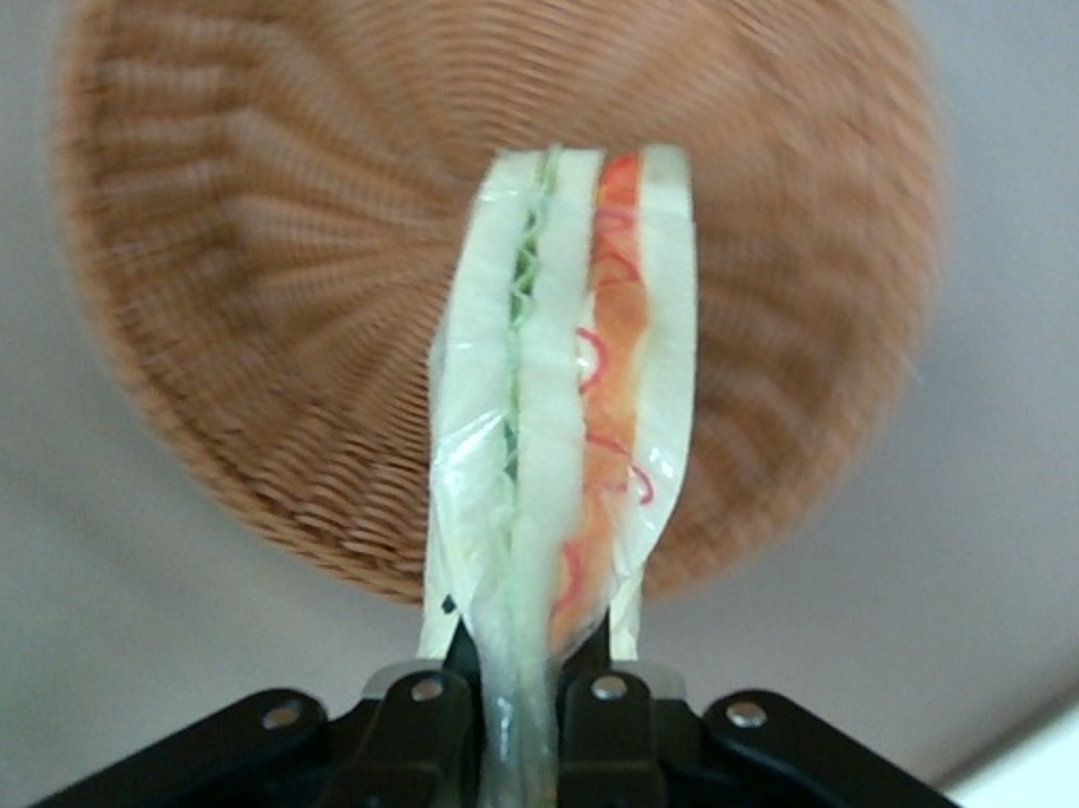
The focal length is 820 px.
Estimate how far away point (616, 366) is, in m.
0.15
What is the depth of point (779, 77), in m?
0.27
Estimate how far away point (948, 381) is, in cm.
31.2
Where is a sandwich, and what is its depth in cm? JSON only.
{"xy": [563, 413], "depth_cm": 14.2}
